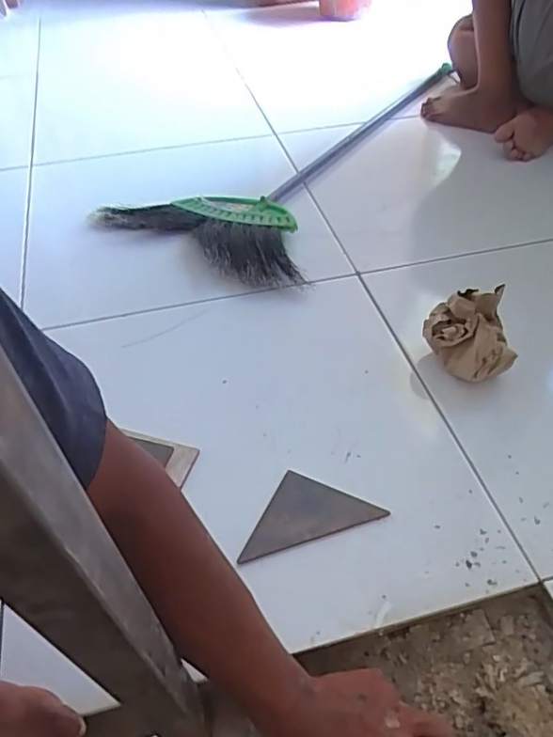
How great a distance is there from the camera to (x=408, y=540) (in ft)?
1.862

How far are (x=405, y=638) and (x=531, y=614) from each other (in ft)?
0.435

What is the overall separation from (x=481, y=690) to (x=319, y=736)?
172 mm

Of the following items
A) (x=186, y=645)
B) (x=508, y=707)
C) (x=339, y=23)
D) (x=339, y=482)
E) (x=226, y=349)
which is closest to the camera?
(x=186, y=645)

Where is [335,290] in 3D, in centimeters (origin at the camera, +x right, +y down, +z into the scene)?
(9.0, -12.0, 86.0)

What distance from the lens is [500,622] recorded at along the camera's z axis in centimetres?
55.7

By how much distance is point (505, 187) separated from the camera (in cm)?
124.0

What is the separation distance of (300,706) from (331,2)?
204.3 cm

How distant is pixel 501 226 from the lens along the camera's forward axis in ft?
4.449

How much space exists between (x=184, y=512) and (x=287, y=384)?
14.46 inches

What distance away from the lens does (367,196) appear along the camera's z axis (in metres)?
1.349

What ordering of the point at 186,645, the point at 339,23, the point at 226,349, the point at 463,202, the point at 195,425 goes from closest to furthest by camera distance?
1. the point at 186,645
2. the point at 195,425
3. the point at 226,349
4. the point at 463,202
5. the point at 339,23

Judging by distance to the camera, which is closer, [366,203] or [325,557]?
[325,557]

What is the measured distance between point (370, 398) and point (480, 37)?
1.044m

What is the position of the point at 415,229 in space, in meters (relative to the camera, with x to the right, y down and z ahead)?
(0.358, -0.358, 1.452)

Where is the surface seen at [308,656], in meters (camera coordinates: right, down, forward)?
(0.028, 0.258, 0.503)

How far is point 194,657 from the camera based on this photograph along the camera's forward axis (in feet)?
1.343

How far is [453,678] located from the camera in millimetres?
525

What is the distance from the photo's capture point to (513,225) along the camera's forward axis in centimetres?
133.6

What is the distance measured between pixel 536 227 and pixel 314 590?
3.564 feet

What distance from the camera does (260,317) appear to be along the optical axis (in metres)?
0.822

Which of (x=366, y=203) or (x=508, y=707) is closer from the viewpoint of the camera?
(x=508, y=707)
